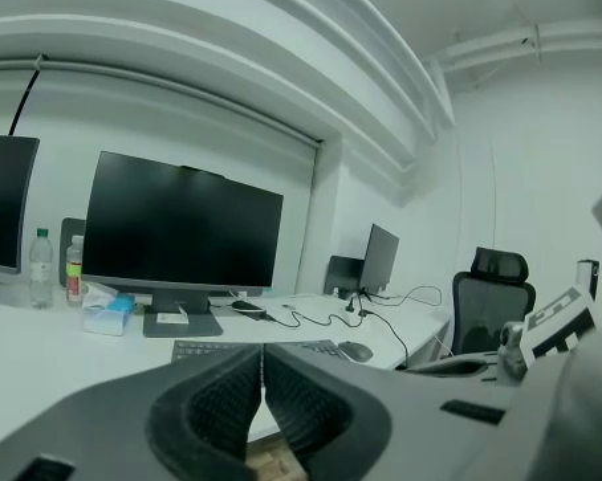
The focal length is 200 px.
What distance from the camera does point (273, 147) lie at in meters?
1.152

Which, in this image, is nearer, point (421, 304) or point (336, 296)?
point (336, 296)

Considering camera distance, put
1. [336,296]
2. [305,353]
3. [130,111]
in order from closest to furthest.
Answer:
[305,353] → [130,111] → [336,296]

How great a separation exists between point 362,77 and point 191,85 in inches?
45.44

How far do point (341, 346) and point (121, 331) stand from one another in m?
0.591

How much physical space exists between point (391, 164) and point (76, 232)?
6.929 feet

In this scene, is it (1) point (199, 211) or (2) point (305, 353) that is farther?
(1) point (199, 211)

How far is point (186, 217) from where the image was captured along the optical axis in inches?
17.77

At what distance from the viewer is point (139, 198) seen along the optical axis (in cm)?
37.4

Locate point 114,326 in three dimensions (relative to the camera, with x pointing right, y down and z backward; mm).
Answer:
(-407, 196, -303)

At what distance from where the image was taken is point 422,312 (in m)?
1.182

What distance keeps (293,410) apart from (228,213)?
1.696 feet

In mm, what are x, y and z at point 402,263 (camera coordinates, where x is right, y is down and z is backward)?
(942, 200, -1821)

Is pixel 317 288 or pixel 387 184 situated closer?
pixel 317 288

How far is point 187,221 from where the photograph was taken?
454 millimetres

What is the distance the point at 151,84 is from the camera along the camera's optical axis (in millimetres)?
667

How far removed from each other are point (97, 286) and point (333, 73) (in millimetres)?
1497

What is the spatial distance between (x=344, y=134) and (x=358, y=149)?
185mm

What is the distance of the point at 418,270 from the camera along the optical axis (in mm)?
1717

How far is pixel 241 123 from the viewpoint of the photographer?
39.68 inches

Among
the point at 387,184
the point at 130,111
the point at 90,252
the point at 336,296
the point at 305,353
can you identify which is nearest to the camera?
the point at 305,353

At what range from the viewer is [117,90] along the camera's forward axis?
564mm

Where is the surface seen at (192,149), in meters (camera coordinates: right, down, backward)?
(-0.518, -0.468, -0.852)
